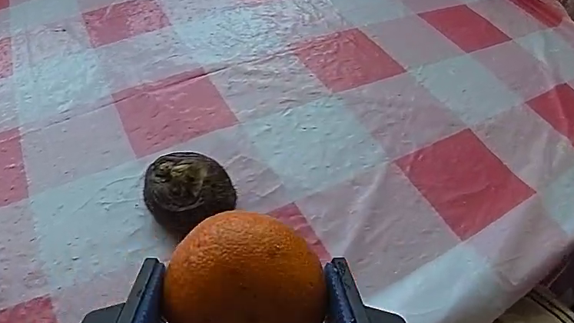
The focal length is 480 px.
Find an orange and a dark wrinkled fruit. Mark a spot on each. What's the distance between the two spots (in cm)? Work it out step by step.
Orange: pixel (244, 290), depth ≈ 10.2 cm
Dark wrinkled fruit: pixel (190, 190), depth ≈ 19.2 cm
Difference across the image ≈ 2.8 cm
Depth difference = 19.2 - 10.2 = 9.0 cm
Straight-line distance = √(difference across the image² + depth difference²) = √(2.8² + 9.0²) = 9.4 cm
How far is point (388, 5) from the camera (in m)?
0.339
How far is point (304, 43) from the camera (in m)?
0.300
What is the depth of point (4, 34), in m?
0.321
